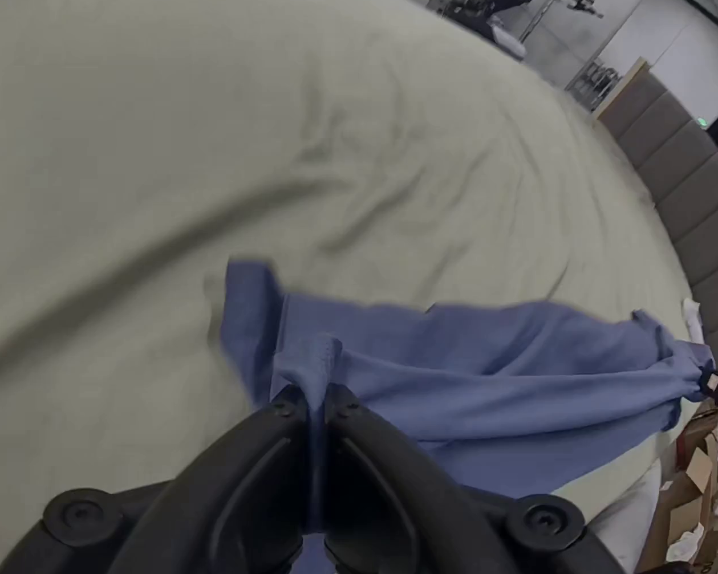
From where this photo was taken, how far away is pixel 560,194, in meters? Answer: 0.400
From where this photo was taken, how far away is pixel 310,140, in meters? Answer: 0.228
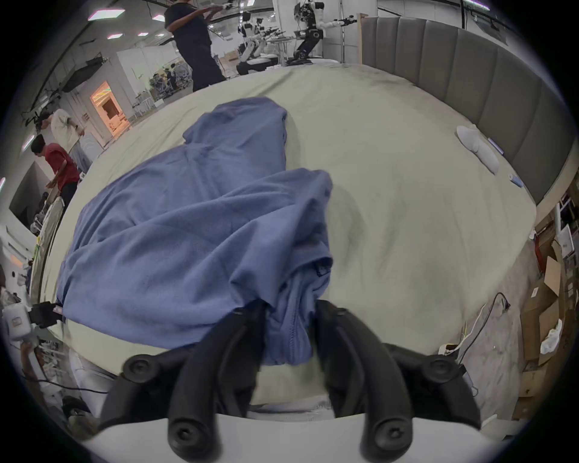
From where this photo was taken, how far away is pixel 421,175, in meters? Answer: 0.163
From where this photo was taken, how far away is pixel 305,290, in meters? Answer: 0.112
